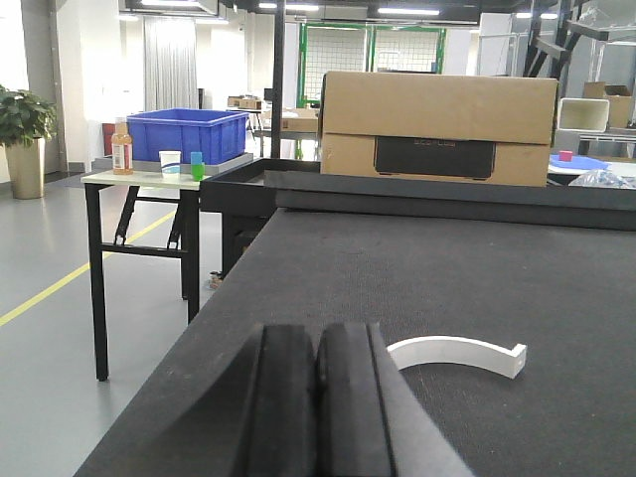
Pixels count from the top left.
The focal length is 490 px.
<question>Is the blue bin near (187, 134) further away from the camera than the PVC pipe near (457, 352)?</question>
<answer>Yes.</answer>
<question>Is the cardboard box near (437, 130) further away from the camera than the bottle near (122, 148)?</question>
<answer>No.</answer>
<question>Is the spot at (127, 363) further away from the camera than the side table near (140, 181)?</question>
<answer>Yes.</answer>
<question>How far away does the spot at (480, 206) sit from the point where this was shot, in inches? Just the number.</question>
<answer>41.7</answer>
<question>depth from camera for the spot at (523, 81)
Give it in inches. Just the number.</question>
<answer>40.8</answer>
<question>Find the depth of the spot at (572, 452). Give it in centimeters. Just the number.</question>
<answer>35.4</answer>
